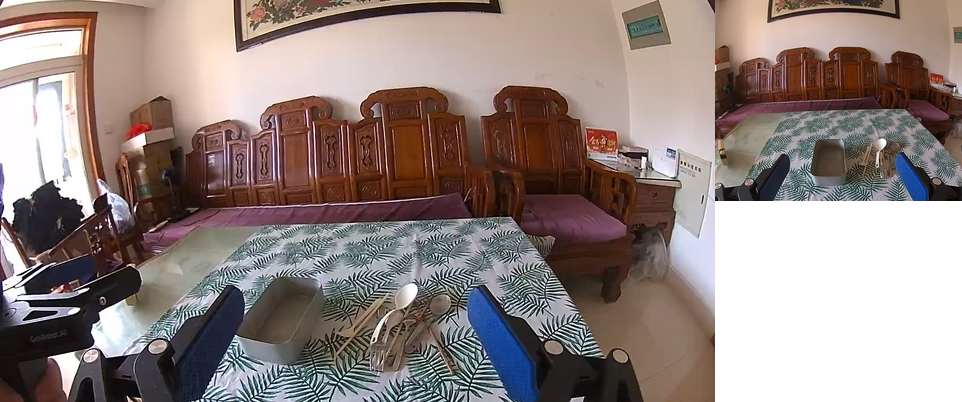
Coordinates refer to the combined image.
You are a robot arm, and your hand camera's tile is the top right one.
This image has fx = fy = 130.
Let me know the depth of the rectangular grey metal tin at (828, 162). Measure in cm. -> 48 centimetres.
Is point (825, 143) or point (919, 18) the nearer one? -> Point (825, 143).
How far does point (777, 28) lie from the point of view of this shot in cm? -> 145 centimetres.
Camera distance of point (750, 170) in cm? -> 40 centimetres.
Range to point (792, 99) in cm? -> 159 centimetres.
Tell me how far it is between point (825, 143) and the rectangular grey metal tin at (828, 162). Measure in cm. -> 9 centimetres.
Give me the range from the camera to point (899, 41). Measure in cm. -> 151 centimetres.
